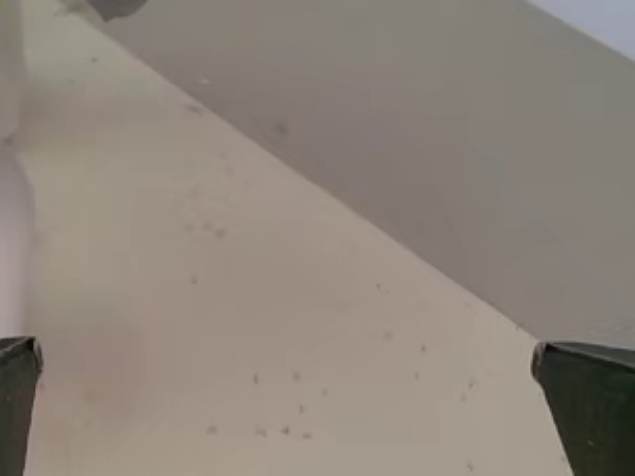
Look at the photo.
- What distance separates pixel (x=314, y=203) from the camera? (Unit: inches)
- 18.8 inches
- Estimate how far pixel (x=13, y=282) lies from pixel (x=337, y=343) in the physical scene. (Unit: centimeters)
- 18.6 centimeters
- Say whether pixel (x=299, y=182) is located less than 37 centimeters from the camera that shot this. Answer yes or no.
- no
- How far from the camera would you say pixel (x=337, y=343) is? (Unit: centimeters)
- 40.2 centimeters
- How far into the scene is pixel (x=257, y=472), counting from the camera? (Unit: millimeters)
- 330 millimeters
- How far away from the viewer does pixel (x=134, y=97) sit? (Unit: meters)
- 0.496 meters
